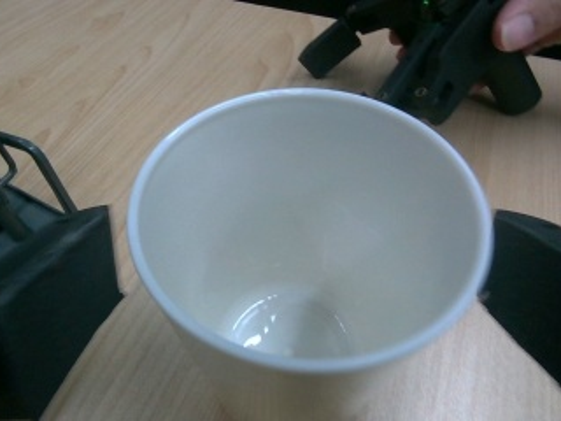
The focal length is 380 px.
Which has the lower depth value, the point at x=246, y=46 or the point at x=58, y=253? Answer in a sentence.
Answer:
In the depth comparison of the point at x=246, y=46 and the point at x=58, y=253, the closer one is the point at x=58, y=253.
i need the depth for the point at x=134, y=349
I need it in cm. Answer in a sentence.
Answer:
Along the camera's viewing axis, the point at x=134, y=349 is 15.9 cm out.
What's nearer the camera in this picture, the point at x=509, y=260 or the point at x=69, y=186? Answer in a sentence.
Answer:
Of the point at x=69, y=186 and the point at x=509, y=260, the one nearer the lens is the point at x=509, y=260.
